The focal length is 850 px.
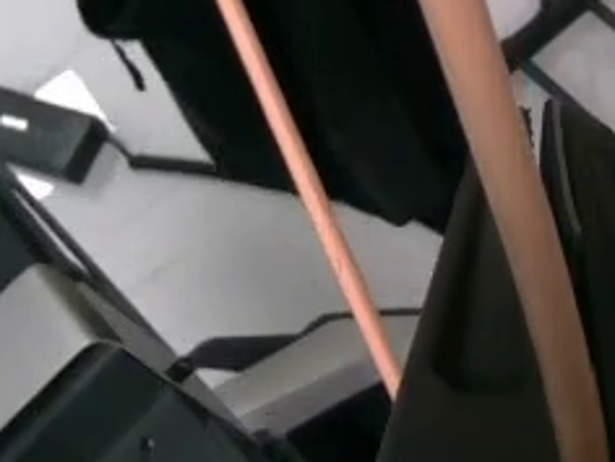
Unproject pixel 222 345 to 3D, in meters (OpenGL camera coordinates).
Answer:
(-0.084, -0.119, -0.938)

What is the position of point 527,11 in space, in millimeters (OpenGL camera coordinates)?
(328, 328, -1210)

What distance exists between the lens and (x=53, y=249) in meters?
0.438

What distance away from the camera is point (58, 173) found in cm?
130.0

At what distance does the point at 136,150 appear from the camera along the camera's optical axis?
128.5cm

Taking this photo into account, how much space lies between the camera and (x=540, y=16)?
1.150 metres

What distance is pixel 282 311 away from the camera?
3.881 feet

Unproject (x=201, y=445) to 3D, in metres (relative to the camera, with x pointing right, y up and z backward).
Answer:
(-0.045, -0.096, -0.407)

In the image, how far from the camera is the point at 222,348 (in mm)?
935

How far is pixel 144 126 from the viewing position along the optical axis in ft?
4.221

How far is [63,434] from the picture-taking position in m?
0.418

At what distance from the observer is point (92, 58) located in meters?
1.337
